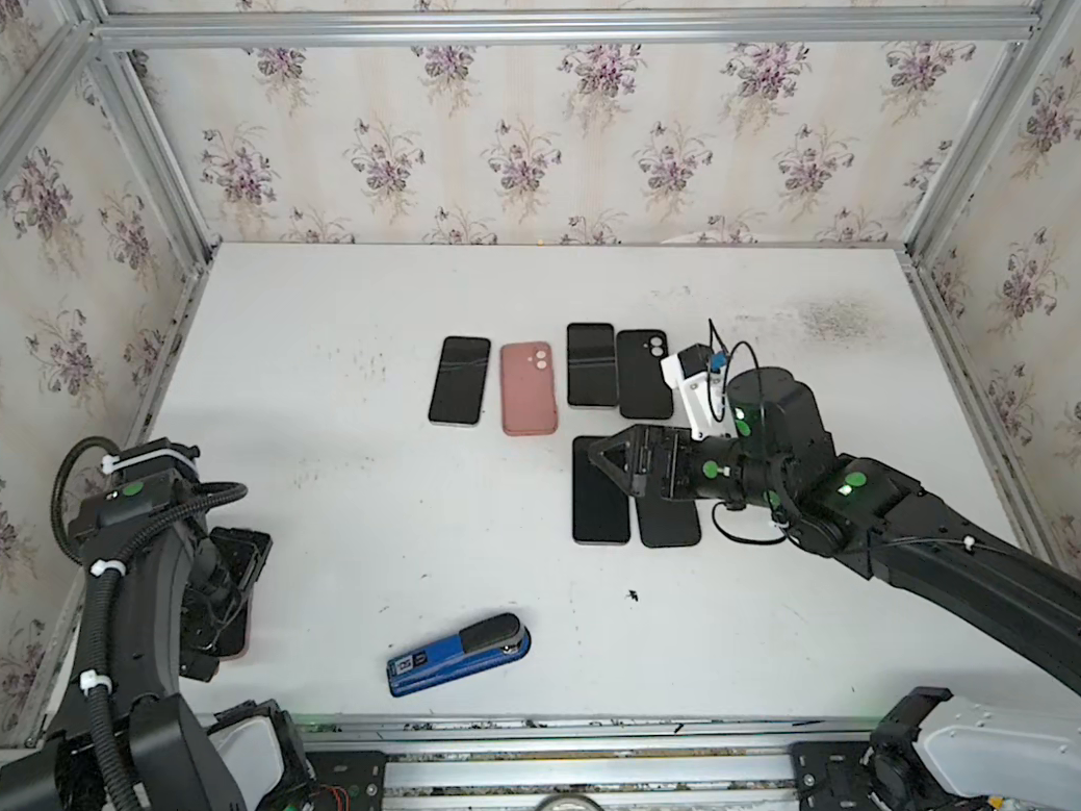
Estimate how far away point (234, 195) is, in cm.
121.1
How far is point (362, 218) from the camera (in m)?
1.24
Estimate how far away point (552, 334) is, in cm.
112.0
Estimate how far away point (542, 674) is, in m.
0.82
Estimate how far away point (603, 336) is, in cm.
111.0
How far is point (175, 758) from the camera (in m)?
0.40
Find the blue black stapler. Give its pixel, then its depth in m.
(502, 636), 0.792 m
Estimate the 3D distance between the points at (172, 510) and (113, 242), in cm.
64.0
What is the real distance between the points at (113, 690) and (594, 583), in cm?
56.3
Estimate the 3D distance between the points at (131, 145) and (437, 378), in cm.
53.8
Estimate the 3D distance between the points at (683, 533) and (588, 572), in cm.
12.5
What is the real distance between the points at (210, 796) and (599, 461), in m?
0.42
